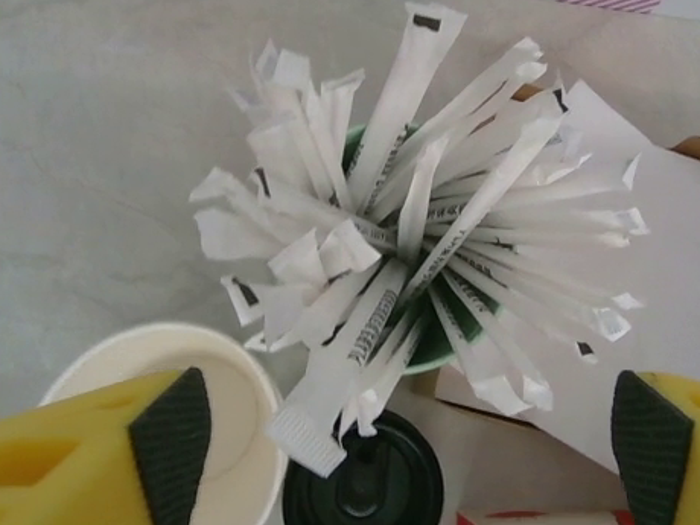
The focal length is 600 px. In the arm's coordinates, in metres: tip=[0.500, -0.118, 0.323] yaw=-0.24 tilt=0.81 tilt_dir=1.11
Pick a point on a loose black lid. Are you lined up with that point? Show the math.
Loose black lid: at (370, 486)
Going straight down, the gripper lands at: (349, 393)
Offset right in the image ≈ 0.042 m
Offset up in the image ≈ -0.056 m
Image right, in the arm's axes = (cos(yaw), sin(yaw)) = (cos(-0.24), sin(-0.24)) = (0.971, -0.238)
Image up, in the arm's axes = (-sin(yaw), cos(yaw)) = (0.238, 0.971)
Move = offset right × image right + offset up × image up = 0.042 × (0.971, -0.238) + (-0.056) × (0.238, 0.971) = (0.027, -0.064) m
Goal = tip + move = (0.500, -0.118) + (0.027, -0.064) = (0.527, -0.182) m
Length of the move = √(0.027² + (-0.064)²) = 0.069 m
Lined up (within 0.02 m)? 0.069 ≥ 0.02, so no
